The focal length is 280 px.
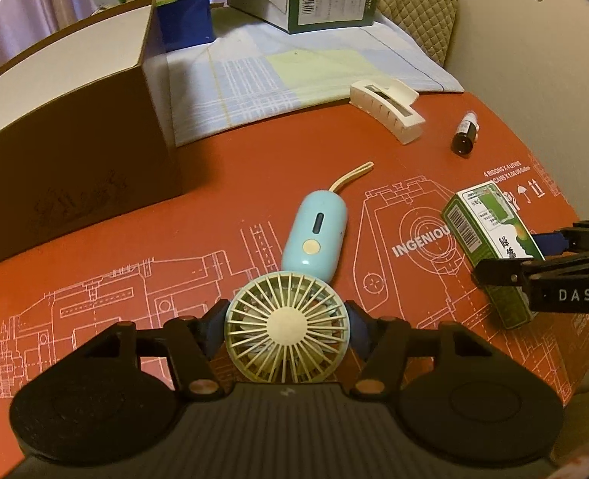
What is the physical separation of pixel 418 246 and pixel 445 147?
0.460 feet

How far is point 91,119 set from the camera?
0.406 ft

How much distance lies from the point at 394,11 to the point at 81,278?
33.50 inches

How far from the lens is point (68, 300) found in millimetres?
164

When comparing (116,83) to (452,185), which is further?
(452,185)

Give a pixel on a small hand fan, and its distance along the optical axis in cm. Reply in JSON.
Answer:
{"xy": [287, 330], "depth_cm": 13.2}

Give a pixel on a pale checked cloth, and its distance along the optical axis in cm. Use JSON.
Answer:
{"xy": [275, 81], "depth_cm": 29.7}

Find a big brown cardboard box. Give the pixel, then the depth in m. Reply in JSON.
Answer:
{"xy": [72, 157], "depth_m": 0.137}

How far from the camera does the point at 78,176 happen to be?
0.495ft

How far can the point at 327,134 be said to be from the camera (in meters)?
0.261

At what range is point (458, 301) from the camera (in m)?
0.182

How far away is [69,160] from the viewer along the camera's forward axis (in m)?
0.137

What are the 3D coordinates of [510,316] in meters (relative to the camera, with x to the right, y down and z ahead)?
(0.160, 0.056, 0.159)

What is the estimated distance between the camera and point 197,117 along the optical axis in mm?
261

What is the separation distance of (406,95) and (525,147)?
0.715 ft

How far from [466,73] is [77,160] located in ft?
3.479

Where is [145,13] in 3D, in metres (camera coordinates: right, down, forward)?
(-0.137, -0.211, 0.173)

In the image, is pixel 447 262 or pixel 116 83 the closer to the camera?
pixel 116 83

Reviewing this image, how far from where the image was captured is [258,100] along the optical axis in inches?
10.80

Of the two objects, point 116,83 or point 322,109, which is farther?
point 322,109
